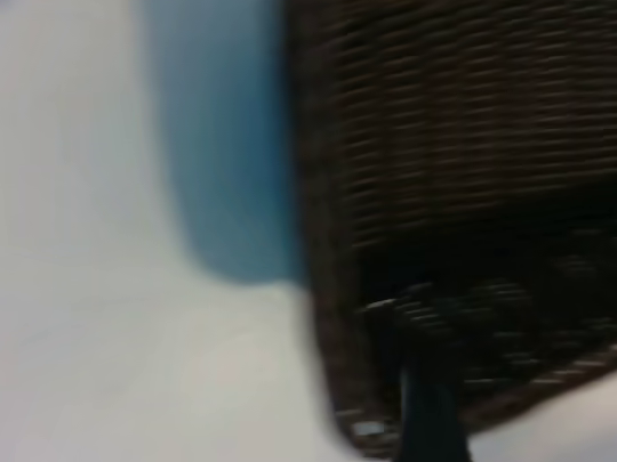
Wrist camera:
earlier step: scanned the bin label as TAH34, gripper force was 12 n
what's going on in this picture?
it's a blurry close-up of a dark brown woven basket on a pale surface, with a blue patch beside it.
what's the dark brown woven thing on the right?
a basket
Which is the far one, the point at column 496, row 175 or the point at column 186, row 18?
point at column 496, row 175
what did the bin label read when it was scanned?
TAH34
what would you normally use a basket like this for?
it's normally used for holding or carrying things.
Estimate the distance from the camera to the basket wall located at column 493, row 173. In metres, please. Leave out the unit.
0.324
